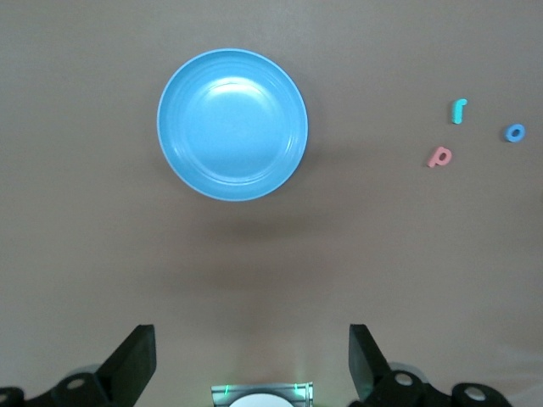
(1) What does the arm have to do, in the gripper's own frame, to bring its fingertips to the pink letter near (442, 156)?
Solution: right 10.0 inches / up 4.3 inches / forward 12.7 inches
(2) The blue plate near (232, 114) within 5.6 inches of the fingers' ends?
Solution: no
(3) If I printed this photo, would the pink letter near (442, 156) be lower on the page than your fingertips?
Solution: no
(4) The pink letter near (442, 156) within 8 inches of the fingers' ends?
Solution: no
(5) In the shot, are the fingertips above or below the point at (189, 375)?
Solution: above
